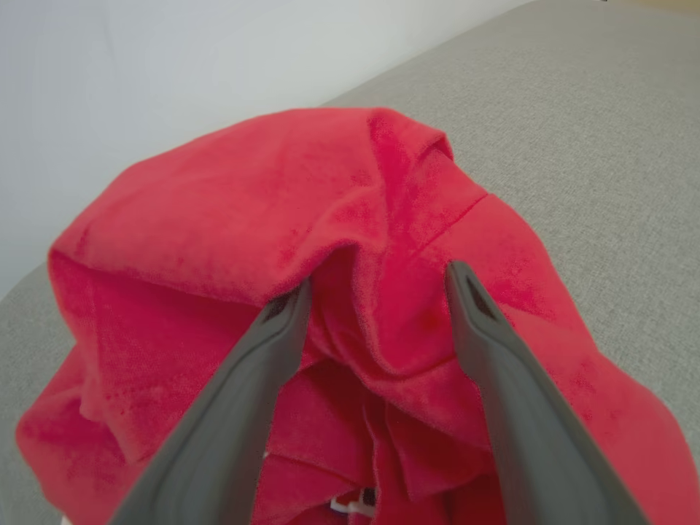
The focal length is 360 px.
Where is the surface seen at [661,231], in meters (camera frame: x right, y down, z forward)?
(0.190, -0.019, 0.211)

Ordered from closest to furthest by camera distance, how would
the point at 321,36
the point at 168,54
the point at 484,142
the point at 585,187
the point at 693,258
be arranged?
the point at 693,258, the point at 585,187, the point at 484,142, the point at 168,54, the point at 321,36

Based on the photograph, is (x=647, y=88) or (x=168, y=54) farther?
(x=168, y=54)

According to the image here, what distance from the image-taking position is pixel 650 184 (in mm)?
239

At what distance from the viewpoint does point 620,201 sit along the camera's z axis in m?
0.235

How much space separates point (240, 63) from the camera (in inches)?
15.90

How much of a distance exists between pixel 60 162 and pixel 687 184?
20.45 inches

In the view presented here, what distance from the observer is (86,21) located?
295mm

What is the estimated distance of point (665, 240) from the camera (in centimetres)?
20.7

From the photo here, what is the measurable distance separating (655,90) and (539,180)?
0.571ft

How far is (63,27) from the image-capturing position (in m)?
0.287

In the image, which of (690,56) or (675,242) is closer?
(675,242)

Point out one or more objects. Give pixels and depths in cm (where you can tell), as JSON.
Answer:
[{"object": "seat", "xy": [658, 146], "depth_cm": 26.3}, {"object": "red clothing", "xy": [256, 190]}]

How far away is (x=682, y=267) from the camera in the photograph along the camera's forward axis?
19.4 centimetres

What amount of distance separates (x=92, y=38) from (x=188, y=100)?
0.099m

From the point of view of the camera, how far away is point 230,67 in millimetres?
399

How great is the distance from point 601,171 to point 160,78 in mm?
408

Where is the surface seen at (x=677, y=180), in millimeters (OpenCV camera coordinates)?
(226, -57, 237)
